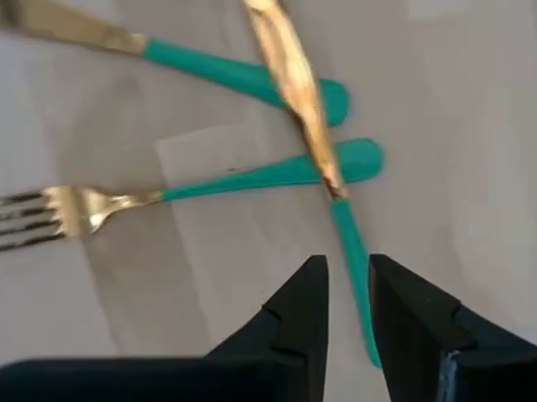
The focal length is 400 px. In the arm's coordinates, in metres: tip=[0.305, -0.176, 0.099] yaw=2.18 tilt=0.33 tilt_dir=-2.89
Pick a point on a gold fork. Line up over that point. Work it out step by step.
Gold fork: pixel (38, 213)
Going straight down, the gripper lands at: (307, 233)
Error right in the image: about -0.128 m
Error up in the image: about 0.012 m
Image right, in the arm's axes = (cos(yaw), sin(yaw)) = (cos(2.18), sin(2.18)) = (-0.572, 0.820)
Image up, in the arm's axes = (-sin(yaw), cos(yaw)) = (-0.820, -0.572)
Move = error right * image right + error up * image up = -0.128 * (-0.572, 0.820) + 0.012 * (-0.820, -0.572) = (0.063, -0.112) m
New position = tip + move = (0.305, -0.176) + (0.063, -0.112) = (0.368, -0.288) m
Distance to move = sqrt(0.063^2 + (-0.112)^2) = 0.129 m
Already lined up (within 0.02 m)? 0.129 >= 0.02, so no
